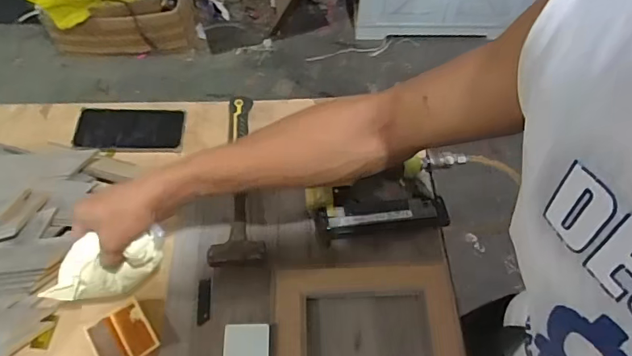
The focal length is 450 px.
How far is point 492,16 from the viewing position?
6.253 ft

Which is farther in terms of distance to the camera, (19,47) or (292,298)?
(19,47)

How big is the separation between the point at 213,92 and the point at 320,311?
1.456 meters

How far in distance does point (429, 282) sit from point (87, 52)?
5.936 ft

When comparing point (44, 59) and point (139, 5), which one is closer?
point (139, 5)

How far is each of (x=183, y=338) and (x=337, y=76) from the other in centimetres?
153.3

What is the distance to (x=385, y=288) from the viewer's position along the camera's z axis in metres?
0.574

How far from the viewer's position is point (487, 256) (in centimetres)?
147.0

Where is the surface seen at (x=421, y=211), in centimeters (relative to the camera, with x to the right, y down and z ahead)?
(14.3, 4.5, 60.6)

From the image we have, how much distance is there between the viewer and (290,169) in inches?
17.70

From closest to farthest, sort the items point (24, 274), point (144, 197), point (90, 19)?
1. point (144, 197)
2. point (24, 274)
3. point (90, 19)

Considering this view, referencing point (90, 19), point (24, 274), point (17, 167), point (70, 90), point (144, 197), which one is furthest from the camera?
point (70, 90)

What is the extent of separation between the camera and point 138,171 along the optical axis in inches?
25.65

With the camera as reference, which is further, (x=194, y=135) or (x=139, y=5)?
(x=139, y=5)

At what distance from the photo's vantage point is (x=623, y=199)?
226 mm

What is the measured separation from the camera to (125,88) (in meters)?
1.809

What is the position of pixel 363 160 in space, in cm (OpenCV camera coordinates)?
(4.7, -1.7, 44.2)

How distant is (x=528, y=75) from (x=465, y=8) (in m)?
1.807

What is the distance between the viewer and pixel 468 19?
75.97 inches

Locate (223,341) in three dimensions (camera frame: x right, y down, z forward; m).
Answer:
(-0.115, 0.204, 0.559)

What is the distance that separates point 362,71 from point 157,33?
33.92 inches

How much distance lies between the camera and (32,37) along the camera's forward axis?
6.269ft

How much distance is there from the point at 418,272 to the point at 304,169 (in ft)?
0.777
